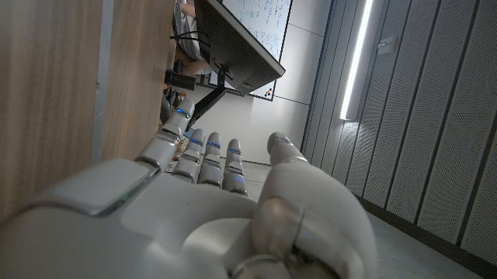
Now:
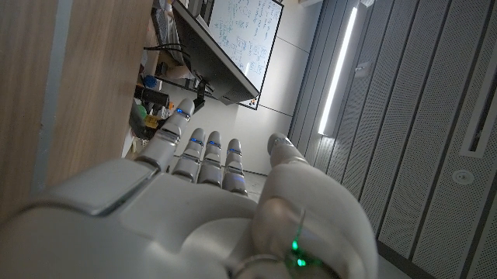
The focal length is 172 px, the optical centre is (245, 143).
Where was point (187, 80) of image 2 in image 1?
[202, 77]
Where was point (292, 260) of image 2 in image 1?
moved
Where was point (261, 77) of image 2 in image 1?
hidden
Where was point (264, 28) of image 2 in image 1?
[275, 15]
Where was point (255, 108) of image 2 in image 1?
[270, 99]
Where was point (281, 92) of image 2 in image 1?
[296, 81]
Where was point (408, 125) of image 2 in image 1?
[447, 98]
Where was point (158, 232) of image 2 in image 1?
on the gripper
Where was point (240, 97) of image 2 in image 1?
[263, 80]
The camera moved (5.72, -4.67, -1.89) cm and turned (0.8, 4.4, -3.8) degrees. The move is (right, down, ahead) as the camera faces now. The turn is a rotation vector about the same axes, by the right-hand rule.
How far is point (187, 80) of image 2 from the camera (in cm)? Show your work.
Same point in image 1: (202, 77)
Lens distortion: small, but non-square pixels can throw off triangulation
Depth: about 183.5 cm
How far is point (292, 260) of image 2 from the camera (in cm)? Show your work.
Same point in image 1: it moved, so can't triangulate
Depth: about 4.8 cm
